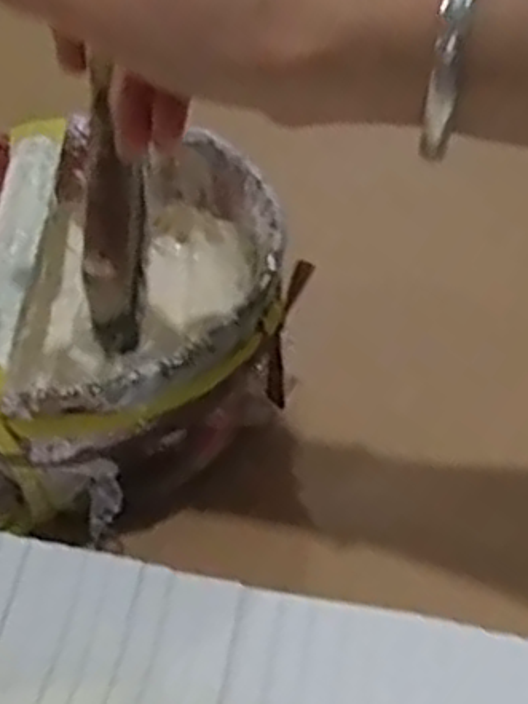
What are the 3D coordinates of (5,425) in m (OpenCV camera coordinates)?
(-0.103, 0.030, 0.403)

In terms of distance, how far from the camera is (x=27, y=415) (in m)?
0.40

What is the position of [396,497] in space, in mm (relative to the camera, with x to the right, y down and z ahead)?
(63, 69, 470)

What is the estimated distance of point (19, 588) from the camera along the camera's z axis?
417mm

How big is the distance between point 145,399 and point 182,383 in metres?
0.02

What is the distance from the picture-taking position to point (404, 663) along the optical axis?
1.244ft

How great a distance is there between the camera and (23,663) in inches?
15.46

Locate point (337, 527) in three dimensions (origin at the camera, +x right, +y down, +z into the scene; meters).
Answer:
(0.035, 0.083, 0.467)

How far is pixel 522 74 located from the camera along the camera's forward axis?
0.894 ft

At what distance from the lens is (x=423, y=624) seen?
390mm

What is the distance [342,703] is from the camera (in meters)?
0.37

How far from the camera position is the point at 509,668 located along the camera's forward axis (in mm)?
375

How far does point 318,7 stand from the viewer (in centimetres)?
28.6

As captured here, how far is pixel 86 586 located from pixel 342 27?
246 millimetres
